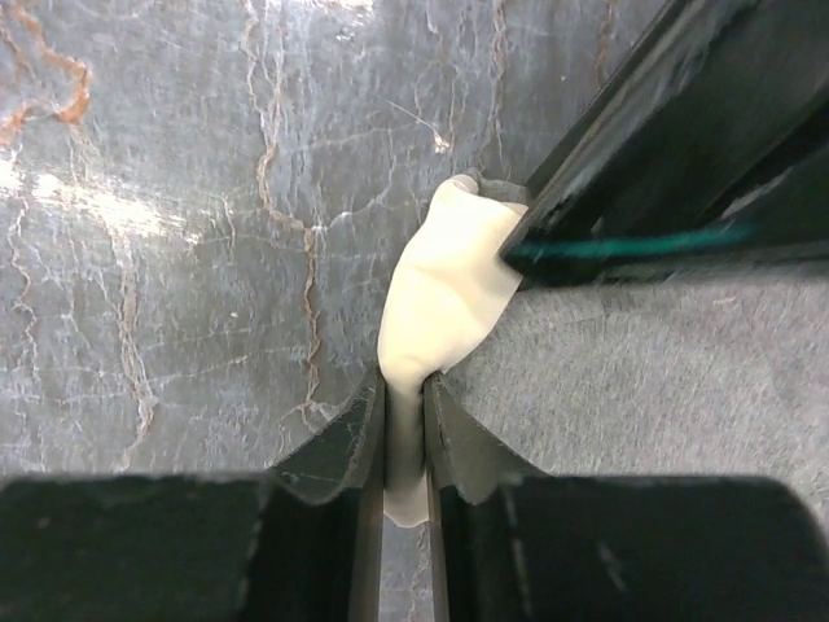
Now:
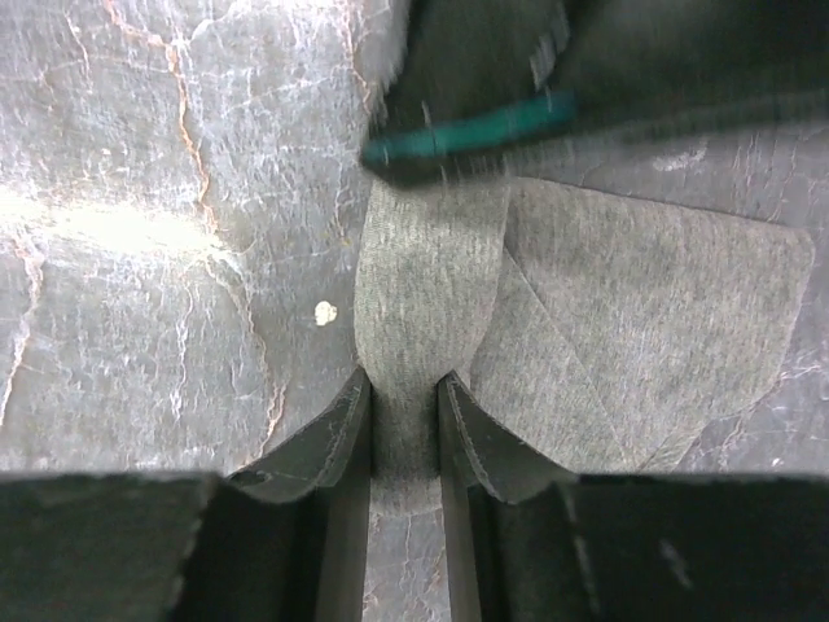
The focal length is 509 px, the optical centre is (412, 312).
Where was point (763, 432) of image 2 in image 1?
hidden
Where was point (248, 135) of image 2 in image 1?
[362, 309]
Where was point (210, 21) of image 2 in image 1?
[349, 213]
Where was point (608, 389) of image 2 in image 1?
hidden
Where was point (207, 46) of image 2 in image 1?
[342, 233]
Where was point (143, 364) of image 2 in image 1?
hidden
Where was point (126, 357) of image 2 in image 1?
hidden
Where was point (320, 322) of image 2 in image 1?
hidden
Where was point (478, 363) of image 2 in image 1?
hidden
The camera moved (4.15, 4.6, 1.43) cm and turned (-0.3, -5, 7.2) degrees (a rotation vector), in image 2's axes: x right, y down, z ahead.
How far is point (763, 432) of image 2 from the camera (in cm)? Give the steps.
Match in image 1: hidden, so can't triangulate
Depth ≈ 20.0 cm
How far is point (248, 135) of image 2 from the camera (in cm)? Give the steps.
Match in image 1: (362, 309)
Lens distortion: small
With the camera's turn undone = (362, 309) rotated by (0.3, 5, -7.2) degrees = (406, 310)
Parallax in y = 310 - 135 = 175 px
Pixels from centre = 310 - 312 = -2 px
Depth = (focal length * move down - pixels from centre * move ahead) / parallax = (509 * 4.6 - (-2) * 1.43) / 175 = (2341.4 - (-2.86)) / 175 = 2344.26 / 175 = 13.4 cm
